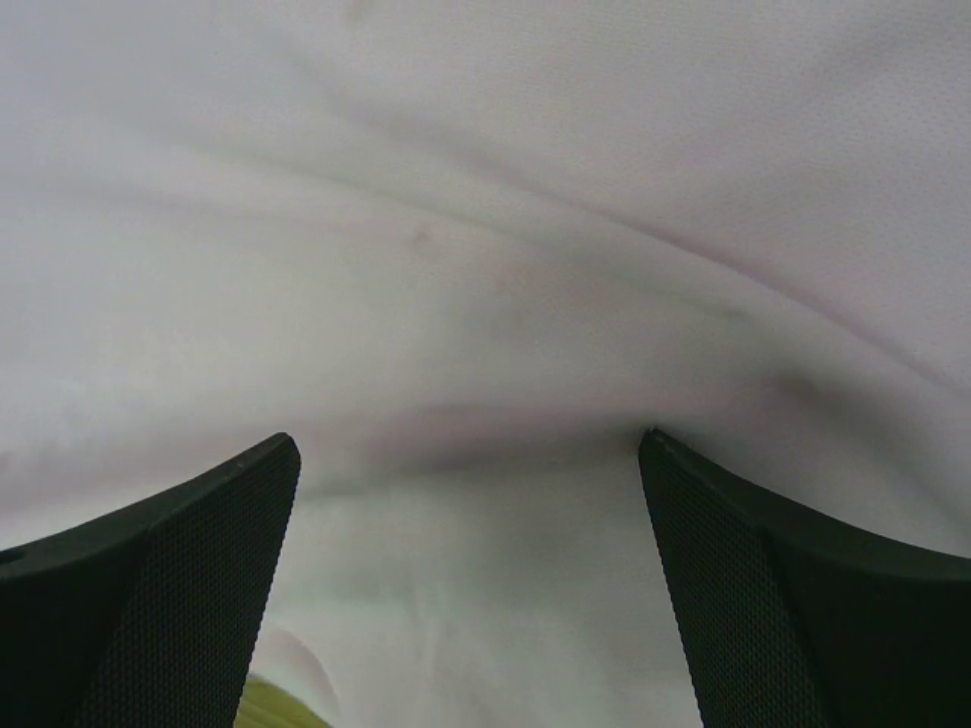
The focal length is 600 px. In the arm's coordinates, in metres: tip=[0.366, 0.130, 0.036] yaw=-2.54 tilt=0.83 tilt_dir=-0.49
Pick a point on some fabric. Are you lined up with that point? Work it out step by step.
Fabric: at (457, 243)
Going straight down, the gripper lands at: (503, 425)
Error right in the image ≈ -0.012 m
Error up in the image ≈ 0.051 m
Image right, in the arm's axes = (cos(yaw), sin(yaw)) = (cos(-2.54), sin(-2.54)) = (-0.824, -0.566)
Image up, in the arm's axes = (-sin(yaw), cos(yaw)) = (0.566, -0.824)
Move = error right × image right + error up × image up = -0.012 × (-0.824, -0.566) + 0.051 × (0.566, -0.824) = (0.039, -0.035) m
Target = tip + move = (0.366, 0.130) + (0.039, -0.035) = (0.405, 0.095) m
Distance to move = √(0.039² + (-0.035)²) = 0.052 m
Lined up (within 0.02 m)? 0.052 ≥ 0.02, so no
